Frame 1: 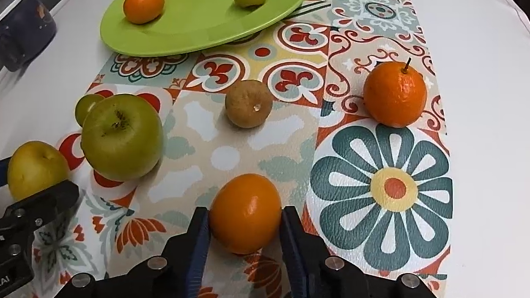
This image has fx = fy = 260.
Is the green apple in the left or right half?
Left
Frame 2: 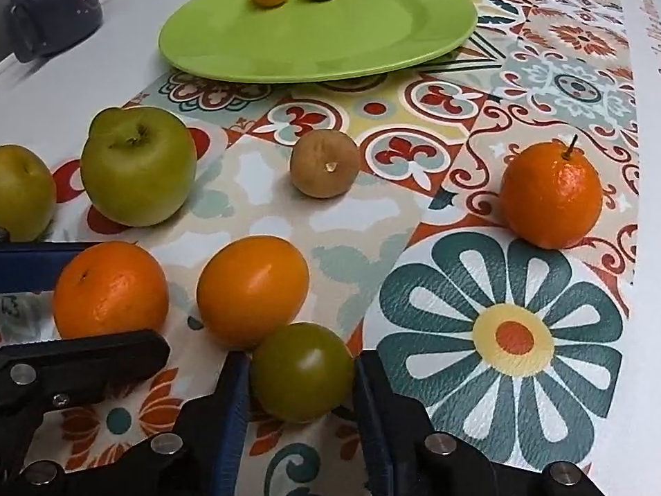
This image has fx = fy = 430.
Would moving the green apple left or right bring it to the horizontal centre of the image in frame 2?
Right
